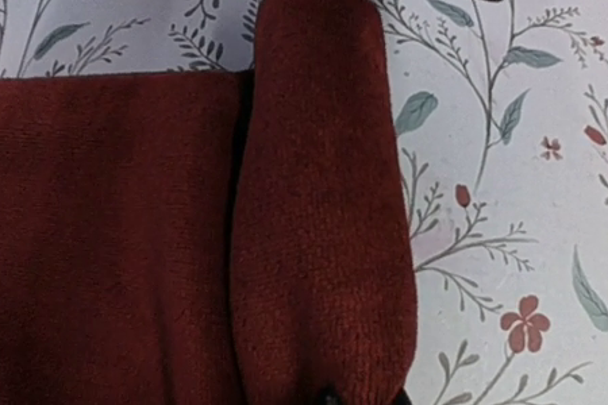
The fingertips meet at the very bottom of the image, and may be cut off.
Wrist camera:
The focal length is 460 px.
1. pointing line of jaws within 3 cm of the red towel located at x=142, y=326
no
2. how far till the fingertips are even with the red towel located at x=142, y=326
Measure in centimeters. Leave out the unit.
1.6
